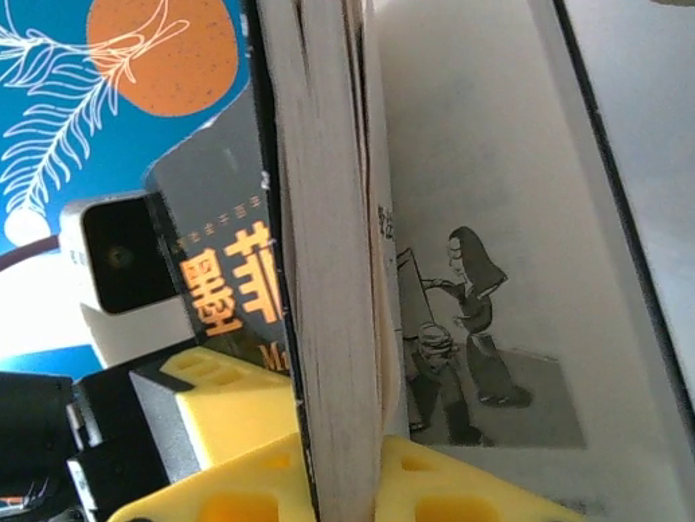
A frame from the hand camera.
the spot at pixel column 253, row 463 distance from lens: 77 mm
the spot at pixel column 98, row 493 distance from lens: 174 mm
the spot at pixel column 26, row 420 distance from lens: 224 mm
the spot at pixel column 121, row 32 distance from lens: 568 mm
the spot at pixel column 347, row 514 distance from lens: 69 mm
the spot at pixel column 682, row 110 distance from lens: 186 mm
